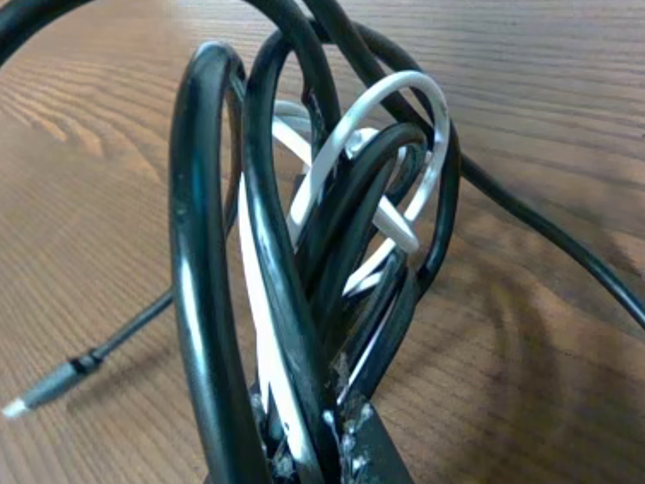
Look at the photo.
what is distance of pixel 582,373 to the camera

15.0 centimetres or so.

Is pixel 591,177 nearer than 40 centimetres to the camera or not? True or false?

True

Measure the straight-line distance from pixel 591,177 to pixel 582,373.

Straight line: 7.3 centimetres.

